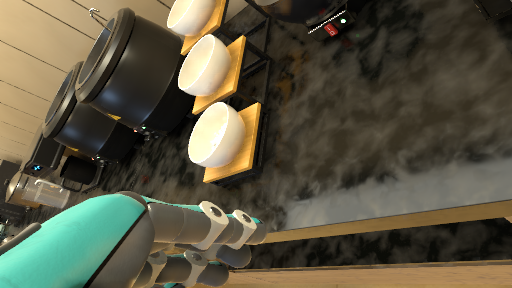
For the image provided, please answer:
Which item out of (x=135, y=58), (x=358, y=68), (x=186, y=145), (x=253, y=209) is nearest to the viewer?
(x=358, y=68)

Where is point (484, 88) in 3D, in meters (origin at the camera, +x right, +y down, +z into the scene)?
(0.308, -0.075, 0.502)

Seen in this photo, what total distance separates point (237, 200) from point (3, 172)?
2.681 m

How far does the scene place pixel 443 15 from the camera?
60.2cm

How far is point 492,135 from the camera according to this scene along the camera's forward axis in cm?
47.0

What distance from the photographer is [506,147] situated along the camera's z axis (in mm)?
452

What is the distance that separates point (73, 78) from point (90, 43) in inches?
9.40

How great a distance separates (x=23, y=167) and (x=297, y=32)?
1302mm

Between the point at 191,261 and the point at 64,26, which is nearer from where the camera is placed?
the point at 191,261

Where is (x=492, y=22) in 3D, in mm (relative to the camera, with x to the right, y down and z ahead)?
(337, -173, 532)

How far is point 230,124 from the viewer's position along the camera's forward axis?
78.0 centimetres

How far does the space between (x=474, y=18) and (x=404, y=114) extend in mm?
172

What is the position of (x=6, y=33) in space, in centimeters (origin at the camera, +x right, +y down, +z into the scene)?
(-100.9, -44.7, 150.7)

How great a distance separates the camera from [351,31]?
29.99 inches

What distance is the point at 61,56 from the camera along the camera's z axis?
1.598 m

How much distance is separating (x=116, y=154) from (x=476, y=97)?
125.0cm

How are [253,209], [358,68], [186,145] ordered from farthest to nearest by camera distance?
[186,145] → [253,209] → [358,68]

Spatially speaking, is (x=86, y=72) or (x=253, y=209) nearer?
(x=253, y=209)

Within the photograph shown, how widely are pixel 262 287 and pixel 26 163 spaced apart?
118.2cm

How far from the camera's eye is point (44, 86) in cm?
183.9

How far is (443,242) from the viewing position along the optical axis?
0.899m

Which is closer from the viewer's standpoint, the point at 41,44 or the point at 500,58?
the point at 500,58

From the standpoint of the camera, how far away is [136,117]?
112.1 cm
